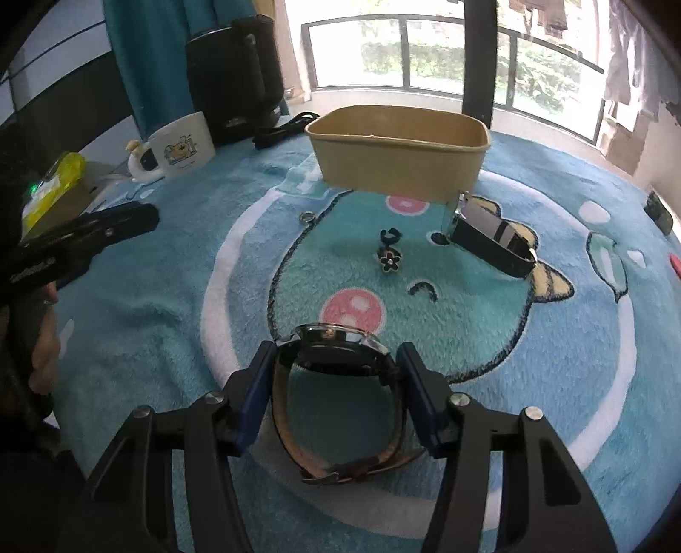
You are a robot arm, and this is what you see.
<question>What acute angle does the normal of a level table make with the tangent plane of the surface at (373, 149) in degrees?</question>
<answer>8°</answer>
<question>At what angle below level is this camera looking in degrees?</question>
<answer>49°</answer>
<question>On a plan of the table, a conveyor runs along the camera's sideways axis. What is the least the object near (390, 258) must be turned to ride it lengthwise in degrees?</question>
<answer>81°</answer>
